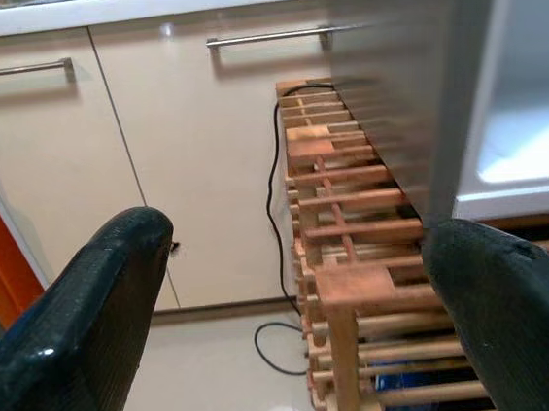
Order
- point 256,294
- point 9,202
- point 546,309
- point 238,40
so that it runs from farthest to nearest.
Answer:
point 256,294 > point 9,202 > point 238,40 > point 546,309

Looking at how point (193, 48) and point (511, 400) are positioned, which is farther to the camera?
point (193, 48)

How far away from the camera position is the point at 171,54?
63.9 centimetres

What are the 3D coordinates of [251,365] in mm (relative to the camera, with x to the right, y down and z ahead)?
(-55, 374, 920)

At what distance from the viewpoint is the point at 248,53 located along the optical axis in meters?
0.64

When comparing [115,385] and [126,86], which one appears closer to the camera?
[115,385]

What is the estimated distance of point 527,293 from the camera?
6.8cm

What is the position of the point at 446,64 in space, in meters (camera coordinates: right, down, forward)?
(0.103, -0.084, 0.232)

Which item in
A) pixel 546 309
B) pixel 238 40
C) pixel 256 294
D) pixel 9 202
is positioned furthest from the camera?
pixel 256 294

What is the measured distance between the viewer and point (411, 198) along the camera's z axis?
0.32 metres

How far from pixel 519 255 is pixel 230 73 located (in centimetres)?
64.2

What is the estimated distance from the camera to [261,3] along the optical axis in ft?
1.97

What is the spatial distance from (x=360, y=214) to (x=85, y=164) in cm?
59.0

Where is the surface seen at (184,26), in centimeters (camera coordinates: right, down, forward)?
(-14.6, -28.8, 61.6)

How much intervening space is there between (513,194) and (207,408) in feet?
2.58

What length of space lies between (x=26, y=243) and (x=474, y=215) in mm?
891

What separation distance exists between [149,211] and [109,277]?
3.2 centimetres

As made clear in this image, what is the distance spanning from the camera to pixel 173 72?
2.150 feet

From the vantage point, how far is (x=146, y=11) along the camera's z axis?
0.60 metres

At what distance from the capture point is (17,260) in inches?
34.91

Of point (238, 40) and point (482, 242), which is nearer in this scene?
point (482, 242)

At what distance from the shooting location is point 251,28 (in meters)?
0.62

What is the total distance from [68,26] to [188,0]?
19.9 cm
